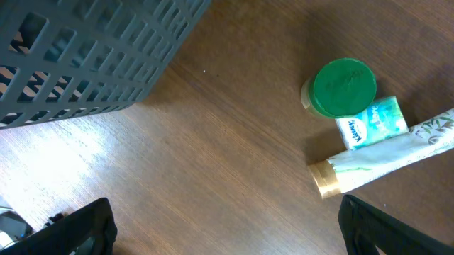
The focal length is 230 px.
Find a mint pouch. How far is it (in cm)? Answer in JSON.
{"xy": [379, 124], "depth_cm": 29.7}
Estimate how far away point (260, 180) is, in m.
0.353
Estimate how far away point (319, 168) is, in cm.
31.1
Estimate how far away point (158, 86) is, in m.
0.372
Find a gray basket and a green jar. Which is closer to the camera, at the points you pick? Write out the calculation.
Gray basket: pixel (89, 49), depth ≈ 18.3 cm
Green jar: pixel (338, 93), depth ≈ 25.2 cm
Compare the depths: 18.3 < 25.2
Closer to the camera: gray basket
